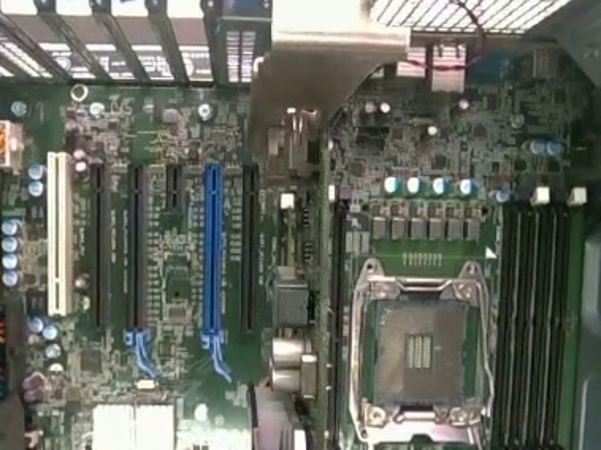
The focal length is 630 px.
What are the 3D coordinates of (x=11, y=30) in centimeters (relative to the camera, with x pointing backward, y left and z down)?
(-25.0, 11.6, -7.8)

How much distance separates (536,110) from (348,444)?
0.698ft

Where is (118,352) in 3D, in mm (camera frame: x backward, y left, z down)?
(-334, 101, 70)

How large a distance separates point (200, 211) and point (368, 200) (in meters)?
0.092

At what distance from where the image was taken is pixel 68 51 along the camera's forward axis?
282 mm

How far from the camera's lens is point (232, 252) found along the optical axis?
1.114ft

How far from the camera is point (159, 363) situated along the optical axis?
335mm

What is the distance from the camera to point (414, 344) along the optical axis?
34.9 centimetres

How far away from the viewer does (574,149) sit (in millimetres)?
362

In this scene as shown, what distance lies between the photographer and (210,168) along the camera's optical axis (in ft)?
1.101

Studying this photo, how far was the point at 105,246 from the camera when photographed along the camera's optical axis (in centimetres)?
33.3

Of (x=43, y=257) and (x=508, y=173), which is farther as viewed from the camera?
(x=508, y=173)

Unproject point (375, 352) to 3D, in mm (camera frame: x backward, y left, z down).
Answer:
(-347, -41, 71)

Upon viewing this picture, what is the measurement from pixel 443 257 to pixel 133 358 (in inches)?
7.09

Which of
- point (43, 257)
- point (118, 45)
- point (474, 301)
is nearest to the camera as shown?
point (118, 45)

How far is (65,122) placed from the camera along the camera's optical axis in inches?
13.16

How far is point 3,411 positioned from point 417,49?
0.271m

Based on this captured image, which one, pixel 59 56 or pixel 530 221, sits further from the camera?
pixel 530 221

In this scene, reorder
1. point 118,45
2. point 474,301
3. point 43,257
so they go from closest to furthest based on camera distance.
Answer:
point 118,45 < point 43,257 < point 474,301

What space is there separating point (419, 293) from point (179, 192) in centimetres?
14.2

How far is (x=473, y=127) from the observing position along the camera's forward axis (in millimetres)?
357

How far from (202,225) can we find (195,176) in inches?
1.06

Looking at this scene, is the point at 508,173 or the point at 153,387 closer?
the point at 153,387
